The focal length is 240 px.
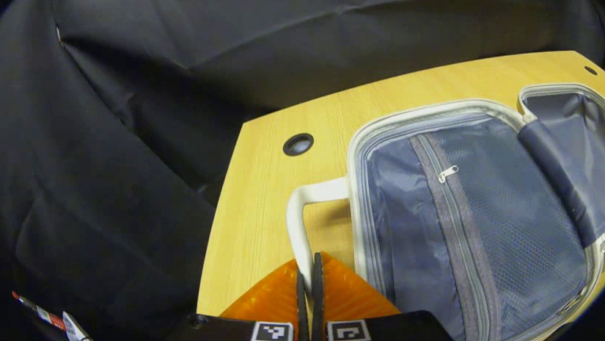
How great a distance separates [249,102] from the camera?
459mm

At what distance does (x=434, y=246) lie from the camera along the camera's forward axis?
0.543 feet

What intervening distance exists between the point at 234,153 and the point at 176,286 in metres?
0.449

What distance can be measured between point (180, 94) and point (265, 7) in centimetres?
27.2

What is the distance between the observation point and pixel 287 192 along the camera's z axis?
1.041 ft

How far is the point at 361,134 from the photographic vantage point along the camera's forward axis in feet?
0.774

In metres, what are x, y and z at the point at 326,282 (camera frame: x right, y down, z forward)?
(0.012, 0.065, 0.106)

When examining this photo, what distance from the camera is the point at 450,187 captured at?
190 millimetres

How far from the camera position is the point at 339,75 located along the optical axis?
15.95 inches

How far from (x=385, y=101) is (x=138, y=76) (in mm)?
521

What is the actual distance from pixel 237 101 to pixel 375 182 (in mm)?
361

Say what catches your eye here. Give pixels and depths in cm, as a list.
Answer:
- white suitcase (476,223): 15.8 cm
- wooden table (263,186): 34.2 cm

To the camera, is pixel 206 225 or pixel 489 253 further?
pixel 206 225

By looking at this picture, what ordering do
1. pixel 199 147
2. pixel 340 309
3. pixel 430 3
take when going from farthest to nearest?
1. pixel 199 147
2. pixel 430 3
3. pixel 340 309

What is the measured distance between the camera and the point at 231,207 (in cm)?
33.4

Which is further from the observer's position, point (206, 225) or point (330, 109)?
point (206, 225)

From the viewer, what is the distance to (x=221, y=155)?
22.55 inches

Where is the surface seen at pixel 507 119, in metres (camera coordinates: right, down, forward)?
(0.243, -0.065, 0.189)
